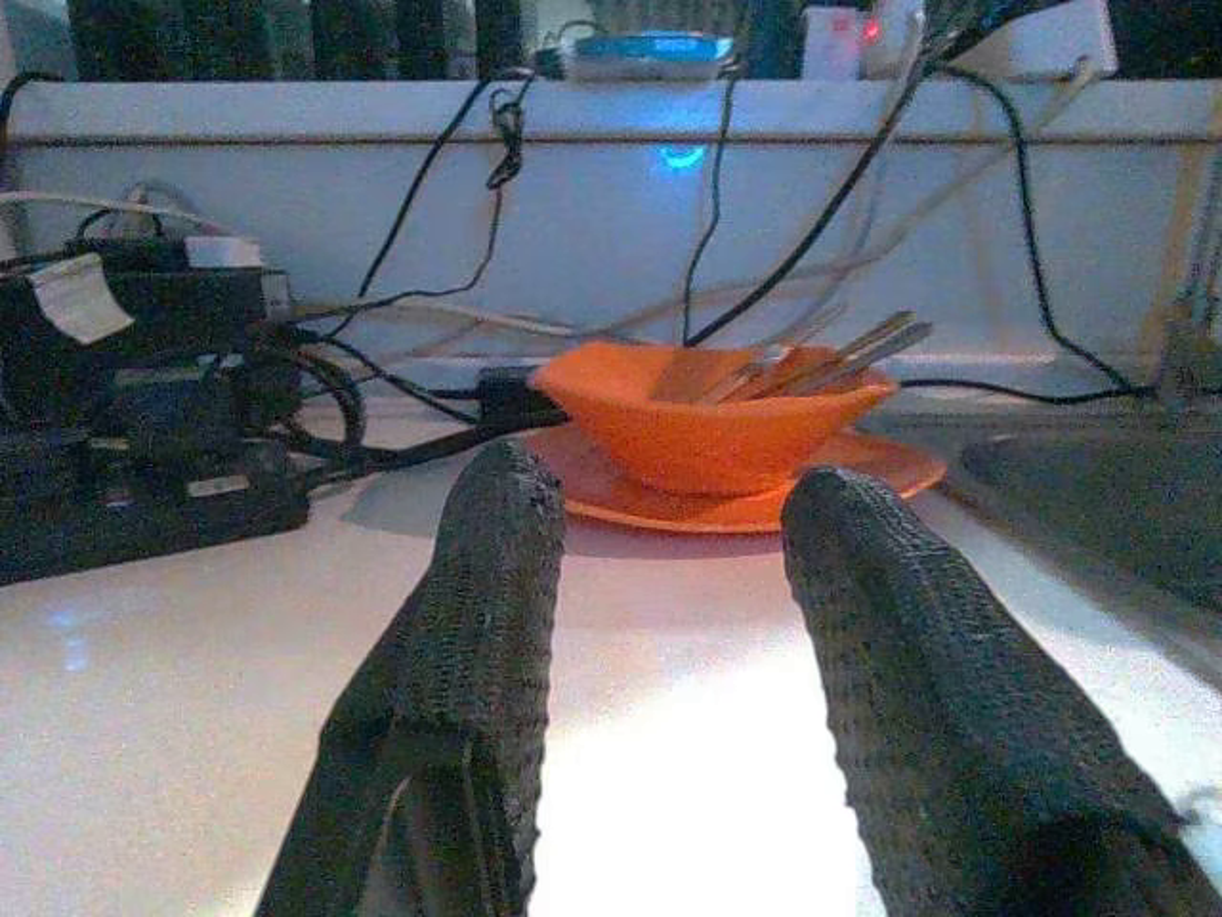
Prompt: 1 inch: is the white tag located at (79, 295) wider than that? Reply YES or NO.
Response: YES

